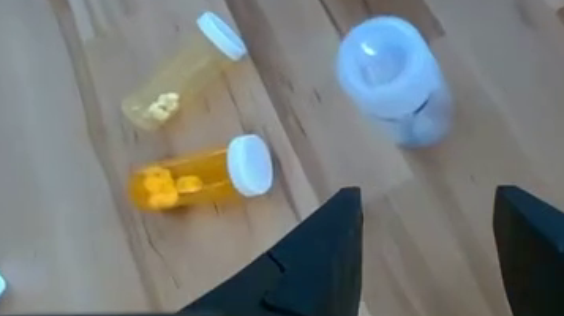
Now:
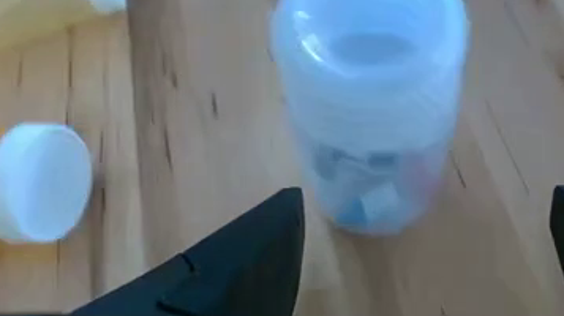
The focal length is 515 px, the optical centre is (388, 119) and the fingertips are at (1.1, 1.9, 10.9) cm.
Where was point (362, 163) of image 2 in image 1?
[404, 118]
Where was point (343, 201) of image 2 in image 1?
[404, 133]
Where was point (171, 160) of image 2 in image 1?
[306, 134]
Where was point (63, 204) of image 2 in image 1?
[263, 173]
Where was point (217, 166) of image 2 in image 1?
[331, 131]
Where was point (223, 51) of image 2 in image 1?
[310, 59]
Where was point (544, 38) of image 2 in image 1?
out of view
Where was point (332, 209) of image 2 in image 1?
[399, 137]
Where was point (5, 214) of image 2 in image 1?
[242, 184]
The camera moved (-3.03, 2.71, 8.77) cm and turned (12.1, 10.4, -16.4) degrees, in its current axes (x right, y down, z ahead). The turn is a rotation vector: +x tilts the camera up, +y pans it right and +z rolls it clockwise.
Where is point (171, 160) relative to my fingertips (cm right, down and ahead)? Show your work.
Same point in image 1: (306, 134)
Lens distortion: small
With the camera's turn undone = (306, 134) rotated by (-12.1, -10.4, 16.4) degrees = (187, 207)
Parallax in y = 207 - 160 = 47 px
Pixels from centre = 207 - 119 = 88 px
Depth = (focal length × move down - pixels from centre × move ahead) / parallax = (515 × 2.71 - 88 × 8.77) / 47 = (1395.65 - 771.76) / 47 = 623.89 / 47 = 13.3 cm
Right of the camera = (x - centre x) × depth / focal length = (171 - 388) × 13.3 / 515 = -5.6 cm
Down from the camera = (y - centre y) × depth / focal length = (160 - 119) × 13.3 / 515 = 1.1 cm
From the fingertips = (right, down, depth) - fingertips = (-5.6, 1.1, 13.3) - (1.1, 1.9, 10.9) = (-6.7, -0.8, 2.4) cm
Between the fingers? no
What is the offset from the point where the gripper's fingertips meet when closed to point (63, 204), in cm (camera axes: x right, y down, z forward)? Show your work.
Same point in image 1: (263, 173)
Lens distortion: small
With the camera's turn undone = (263, 173) rotated by (-12.1, -10.4, 16.4) degrees = (124, 237)
Parallax in x = 124 - 63 = 61 px
Pixels from centre = 124 - 388 = -264 px
Depth = (focal length × move right - pixels from centre × move ahead) / parallax = (515 × (-3.03) - (-264) × 8.77) / 61 = (-1560.45 - (-2315.28)) / 61 = 754.83 / 61 = 12.4 cm
Right of the camera = (x - centre x) × depth / focal length = (63 - 388) × 12.4 / 515 = -7.8 cm
Down from the camera = (y - centre y) × depth / focal length = (204 - 119) × 12.4 / 515 = 2.0 cm
From the fingertips = (right, down, depth) - fingertips = (-7.8, 2.0, 12.4) - (1.1, 1.9, 10.9) = (-8.9, 0.1, 1.5) cm
Between the fingers? no
